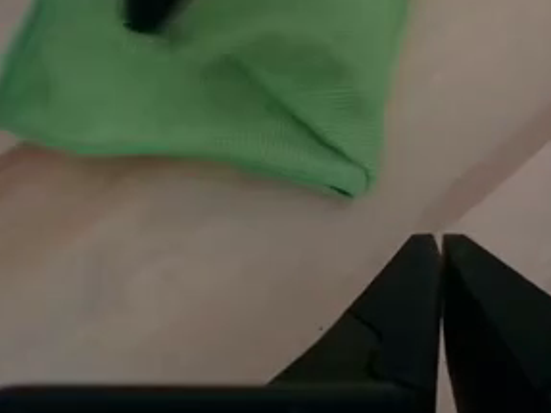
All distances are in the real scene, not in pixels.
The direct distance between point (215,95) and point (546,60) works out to 155 mm.
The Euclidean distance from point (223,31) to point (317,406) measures 248 mm.
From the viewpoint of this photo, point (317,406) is 36 mm away.
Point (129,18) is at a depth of 203 mm.
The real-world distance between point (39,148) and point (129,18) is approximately 94 mm.
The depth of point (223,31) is 268 mm.
